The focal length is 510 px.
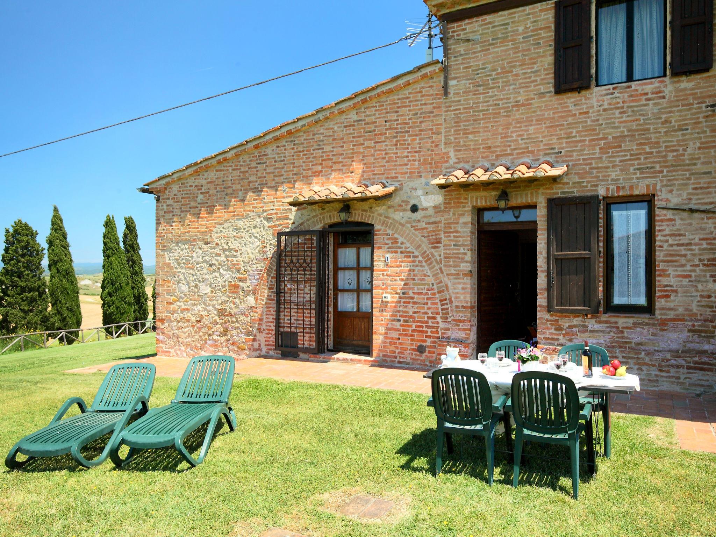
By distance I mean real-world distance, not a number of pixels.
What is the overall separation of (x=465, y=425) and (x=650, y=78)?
5.79 metres

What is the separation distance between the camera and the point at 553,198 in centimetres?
756

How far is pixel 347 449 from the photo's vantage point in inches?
192

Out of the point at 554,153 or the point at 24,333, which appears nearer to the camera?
the point at 554,153

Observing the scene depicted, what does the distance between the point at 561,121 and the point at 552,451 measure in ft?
16.4

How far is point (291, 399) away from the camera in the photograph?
6.83m

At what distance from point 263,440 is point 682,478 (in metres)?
3.73

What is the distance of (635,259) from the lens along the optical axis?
718 centimetres

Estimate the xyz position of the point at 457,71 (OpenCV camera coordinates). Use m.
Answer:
(1.63, -3.24, 8.41)

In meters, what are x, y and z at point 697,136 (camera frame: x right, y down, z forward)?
(4.51, -1.75, 6.79)

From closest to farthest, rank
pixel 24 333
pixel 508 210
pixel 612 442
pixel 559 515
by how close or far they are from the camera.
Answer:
pixel 559 515, pixel 612 442, pixel 508 210, pixel 24 333

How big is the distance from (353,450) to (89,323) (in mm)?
36583

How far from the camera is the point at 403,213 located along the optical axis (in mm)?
8898

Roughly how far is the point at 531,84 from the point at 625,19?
1.47m

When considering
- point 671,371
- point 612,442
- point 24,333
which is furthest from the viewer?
point 24,333

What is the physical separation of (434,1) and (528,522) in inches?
306

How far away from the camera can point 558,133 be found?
25.0 ft

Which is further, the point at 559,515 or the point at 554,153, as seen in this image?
the point at 554,153

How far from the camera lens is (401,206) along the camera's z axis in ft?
29.3

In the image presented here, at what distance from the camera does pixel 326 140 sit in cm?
973

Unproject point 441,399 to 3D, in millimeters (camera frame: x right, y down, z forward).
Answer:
(703, 1107, 4316)

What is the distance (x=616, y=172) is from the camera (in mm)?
7203

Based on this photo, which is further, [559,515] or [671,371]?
[671,371]
